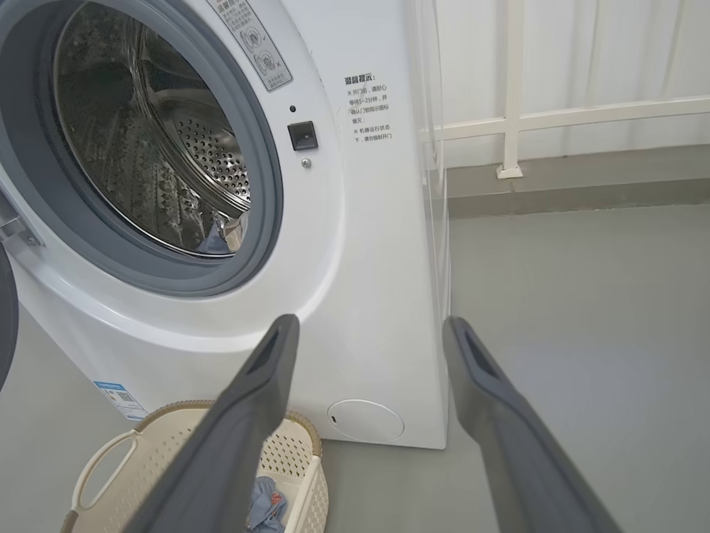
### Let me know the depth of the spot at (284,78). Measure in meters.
About 0.280m

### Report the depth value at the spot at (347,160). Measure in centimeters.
About 28.7cm

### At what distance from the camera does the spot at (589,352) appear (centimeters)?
About 59.0cm

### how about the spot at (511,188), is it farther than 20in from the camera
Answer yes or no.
Yes

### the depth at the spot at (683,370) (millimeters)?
About 525mm

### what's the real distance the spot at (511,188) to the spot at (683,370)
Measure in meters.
About 0.604m

